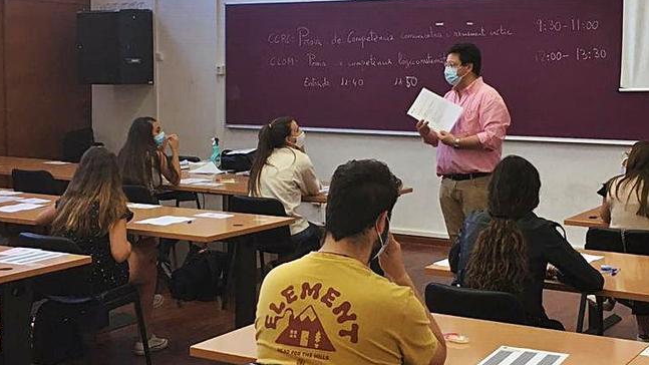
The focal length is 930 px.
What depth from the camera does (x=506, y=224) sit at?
11.3 ft

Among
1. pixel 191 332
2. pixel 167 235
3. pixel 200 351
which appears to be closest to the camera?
pixel 200 351

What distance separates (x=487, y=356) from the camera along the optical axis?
107 inches

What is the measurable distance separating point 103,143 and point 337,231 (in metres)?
8.62

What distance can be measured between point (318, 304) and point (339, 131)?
661 centimetres

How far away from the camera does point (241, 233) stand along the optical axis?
4841mm

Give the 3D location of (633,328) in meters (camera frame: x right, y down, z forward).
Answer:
(1.87, 0.88, 5.60)

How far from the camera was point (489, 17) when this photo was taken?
7939mm

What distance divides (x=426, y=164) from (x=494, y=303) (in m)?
5.30

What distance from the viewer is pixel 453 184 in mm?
5967

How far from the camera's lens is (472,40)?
317 inches

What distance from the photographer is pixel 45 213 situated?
5.24 meters

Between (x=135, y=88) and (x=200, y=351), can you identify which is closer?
(x=200, y=351)

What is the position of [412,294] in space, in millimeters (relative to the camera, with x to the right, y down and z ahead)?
(225, 284, 2371)

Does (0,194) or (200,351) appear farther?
(0,194)

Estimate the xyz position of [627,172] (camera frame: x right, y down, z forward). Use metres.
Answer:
(1.57, -0.05, 4.79)

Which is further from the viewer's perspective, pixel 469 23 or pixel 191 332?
pixel 469 23

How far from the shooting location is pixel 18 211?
18.3 ft

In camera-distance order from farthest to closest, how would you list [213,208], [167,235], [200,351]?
[213,208]
[167,235]
[200,351]

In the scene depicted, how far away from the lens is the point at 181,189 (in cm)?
680

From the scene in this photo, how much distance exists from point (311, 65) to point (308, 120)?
1.76 ft

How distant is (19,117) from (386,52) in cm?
413

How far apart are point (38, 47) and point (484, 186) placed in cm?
614
